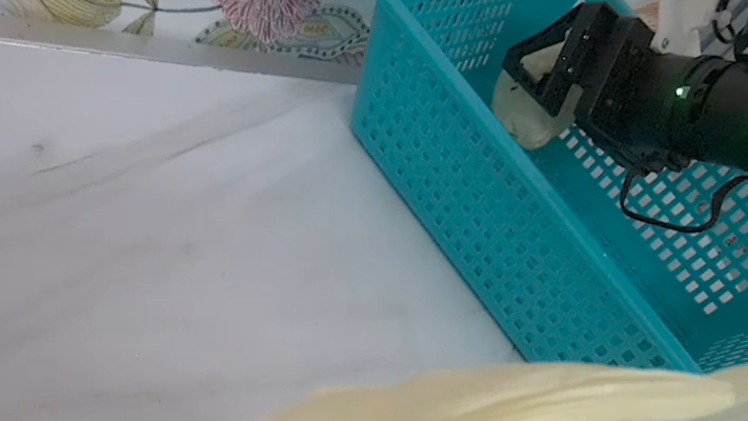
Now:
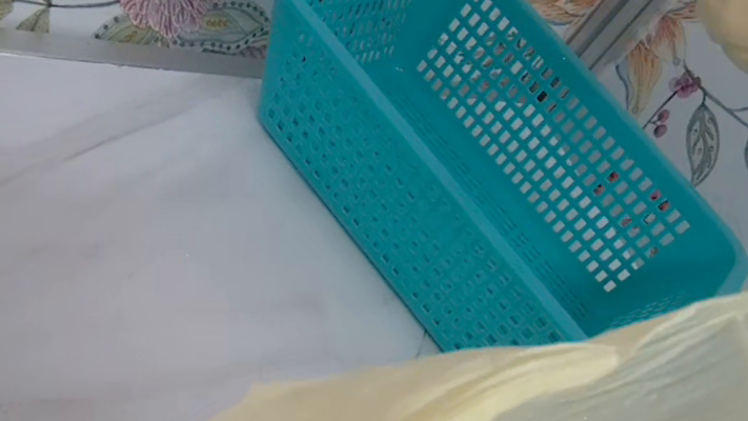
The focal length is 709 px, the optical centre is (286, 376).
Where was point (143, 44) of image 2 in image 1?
[242, 49]
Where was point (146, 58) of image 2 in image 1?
[244, 62]
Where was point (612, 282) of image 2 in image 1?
[713, 304]
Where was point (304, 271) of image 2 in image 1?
[393, 278]
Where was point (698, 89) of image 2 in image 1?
out of view
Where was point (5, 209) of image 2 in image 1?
[107, 206]
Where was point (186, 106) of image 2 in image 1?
[282, 110]
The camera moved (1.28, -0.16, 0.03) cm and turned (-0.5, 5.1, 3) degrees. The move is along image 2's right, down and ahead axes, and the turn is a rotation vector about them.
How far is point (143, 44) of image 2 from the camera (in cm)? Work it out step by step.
Same point in image 1: (242, 49)
Lens distortion: small, but non-square pixels can throw off triangulation
Depth ~ 52.0 cm
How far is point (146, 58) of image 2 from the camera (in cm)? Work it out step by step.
Same point in image 1: (244, 62)
Lens distortion: small, but non-square pixels can throw off triangulation
Depth ~ 50.2 cm
